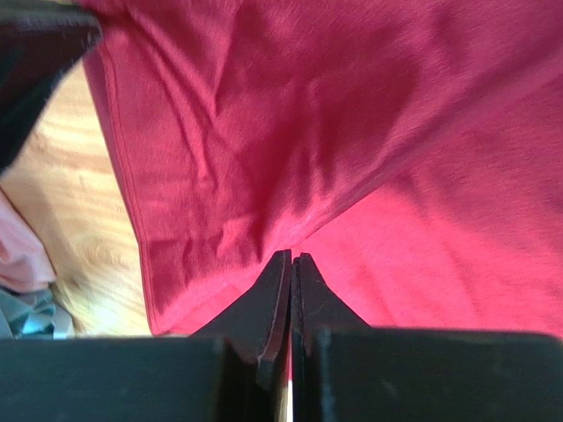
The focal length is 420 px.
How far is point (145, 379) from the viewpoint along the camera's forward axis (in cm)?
3.2

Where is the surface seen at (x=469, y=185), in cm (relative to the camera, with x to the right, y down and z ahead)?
(6.4, -0.9, 14.2)

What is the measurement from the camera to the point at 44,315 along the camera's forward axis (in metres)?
0.462

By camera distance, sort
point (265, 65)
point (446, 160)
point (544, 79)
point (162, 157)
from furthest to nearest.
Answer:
point (162, 157)
point (265, 65)
point (446, 160)
point (544, 79)

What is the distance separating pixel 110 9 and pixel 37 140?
169 mm

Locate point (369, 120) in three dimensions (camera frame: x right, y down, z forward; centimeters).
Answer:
(3.2, -3.2, 15.1)

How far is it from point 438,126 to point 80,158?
0.246 metres

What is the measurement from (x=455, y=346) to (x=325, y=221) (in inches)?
6.02

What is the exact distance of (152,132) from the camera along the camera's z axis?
0.219 metres

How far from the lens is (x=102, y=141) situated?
10.52 inches

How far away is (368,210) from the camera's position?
0.559 feet

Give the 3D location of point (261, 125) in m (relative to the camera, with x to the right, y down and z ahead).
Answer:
(-0.008, -0.036, 0.180)

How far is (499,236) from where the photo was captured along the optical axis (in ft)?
0.473

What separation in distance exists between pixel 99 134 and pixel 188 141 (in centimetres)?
8.9

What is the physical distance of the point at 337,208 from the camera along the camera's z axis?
17.7 cm

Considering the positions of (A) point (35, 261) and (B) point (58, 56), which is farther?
(A) point (35, 261)

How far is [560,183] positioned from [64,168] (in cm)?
31.2

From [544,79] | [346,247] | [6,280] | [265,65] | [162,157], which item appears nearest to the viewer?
[544,79]

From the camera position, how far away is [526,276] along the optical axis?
0.481ft

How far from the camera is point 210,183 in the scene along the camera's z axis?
21.6cm

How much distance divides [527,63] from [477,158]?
32mm

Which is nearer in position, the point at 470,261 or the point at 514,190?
the point at 514,190

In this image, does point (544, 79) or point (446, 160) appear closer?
point (544, 79)
